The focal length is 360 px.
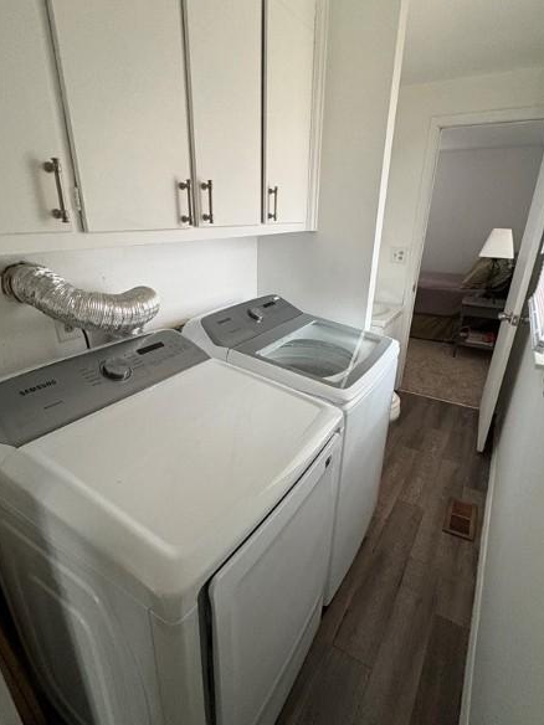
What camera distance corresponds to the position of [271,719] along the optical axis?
110 centimetres

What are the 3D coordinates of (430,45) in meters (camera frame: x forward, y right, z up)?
(2.00, 0.87, 1.75)

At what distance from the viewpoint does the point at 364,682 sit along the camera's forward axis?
1288 millimetres

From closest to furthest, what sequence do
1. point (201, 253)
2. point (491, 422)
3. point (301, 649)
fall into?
point (301, 649) → point (201, 253) → point (491, 422)

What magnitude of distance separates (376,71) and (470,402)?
2.60 m

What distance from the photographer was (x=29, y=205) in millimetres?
787

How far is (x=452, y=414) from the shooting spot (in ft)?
9.71

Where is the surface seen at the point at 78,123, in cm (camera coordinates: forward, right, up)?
(83, -44, 54)

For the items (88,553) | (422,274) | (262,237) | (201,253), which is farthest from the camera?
(422,274)

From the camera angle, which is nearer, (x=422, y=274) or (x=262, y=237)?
(x=262, y=237)

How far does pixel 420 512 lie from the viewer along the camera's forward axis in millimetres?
2027

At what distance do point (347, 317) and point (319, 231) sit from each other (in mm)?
456

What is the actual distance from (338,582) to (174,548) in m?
1.22

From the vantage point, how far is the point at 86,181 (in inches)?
34.0

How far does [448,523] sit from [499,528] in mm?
611

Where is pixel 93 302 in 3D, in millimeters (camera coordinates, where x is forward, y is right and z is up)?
(1028, -507, 170)

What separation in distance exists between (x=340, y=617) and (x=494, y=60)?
312cm

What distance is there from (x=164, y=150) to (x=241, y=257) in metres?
0.95

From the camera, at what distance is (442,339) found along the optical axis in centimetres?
439

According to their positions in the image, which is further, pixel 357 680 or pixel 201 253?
pixel 201 253

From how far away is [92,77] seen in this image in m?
0.83

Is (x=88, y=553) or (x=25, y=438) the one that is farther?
(x=25, y=438)

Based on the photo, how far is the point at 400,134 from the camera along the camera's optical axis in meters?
2.74
